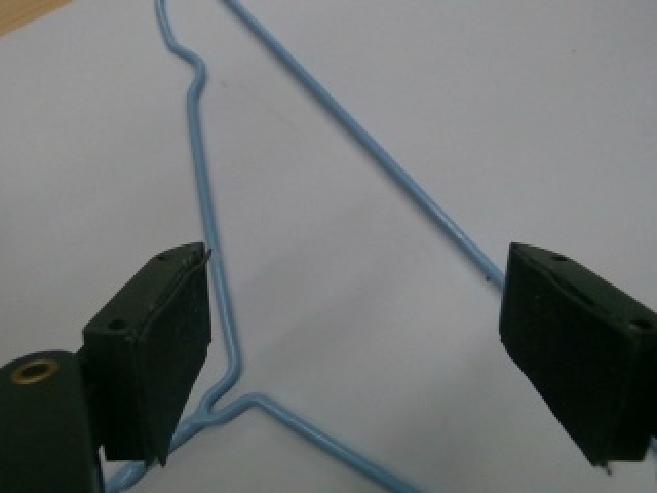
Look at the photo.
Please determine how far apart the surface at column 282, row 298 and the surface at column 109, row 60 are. 15.0 cm.
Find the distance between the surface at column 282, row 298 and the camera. 17.0 cm.
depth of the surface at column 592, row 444 7.6 cm.
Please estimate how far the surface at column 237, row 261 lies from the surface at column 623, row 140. 17.8 cm.
